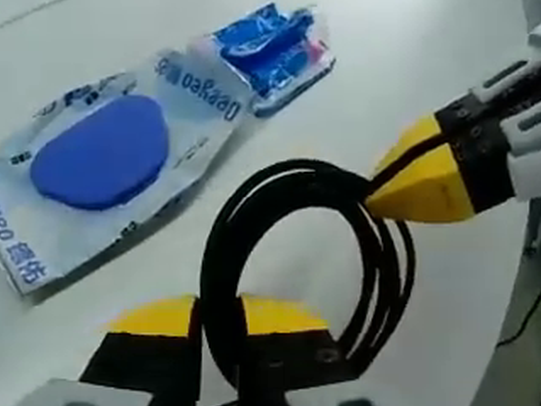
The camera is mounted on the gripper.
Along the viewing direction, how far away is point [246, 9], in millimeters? 374
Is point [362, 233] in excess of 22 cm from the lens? no
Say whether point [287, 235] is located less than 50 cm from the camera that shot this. yes
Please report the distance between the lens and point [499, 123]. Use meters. 0.118
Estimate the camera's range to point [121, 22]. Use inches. 12.2
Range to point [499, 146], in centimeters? 11.0
